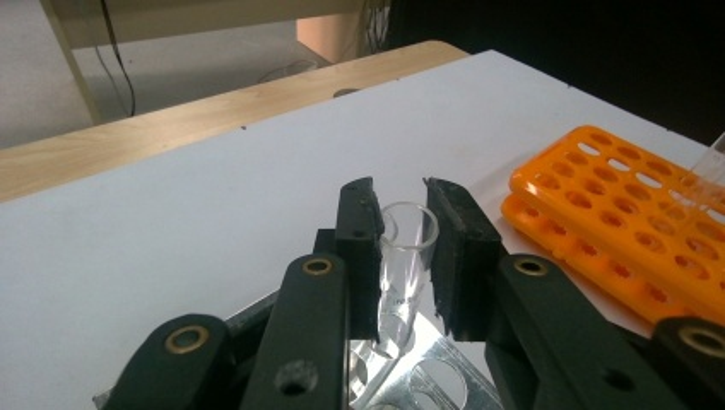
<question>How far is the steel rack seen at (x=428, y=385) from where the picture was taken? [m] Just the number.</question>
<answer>0.186</answer>
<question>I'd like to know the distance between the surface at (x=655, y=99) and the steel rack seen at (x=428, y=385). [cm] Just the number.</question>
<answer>103.8</answer>
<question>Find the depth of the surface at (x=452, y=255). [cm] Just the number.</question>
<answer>8.2</answer>
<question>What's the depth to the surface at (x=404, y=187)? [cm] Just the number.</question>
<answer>30.2</answer>
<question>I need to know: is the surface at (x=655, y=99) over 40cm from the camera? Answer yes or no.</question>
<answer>yes</answer>
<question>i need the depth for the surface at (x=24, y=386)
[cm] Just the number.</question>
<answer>17.2</answer>
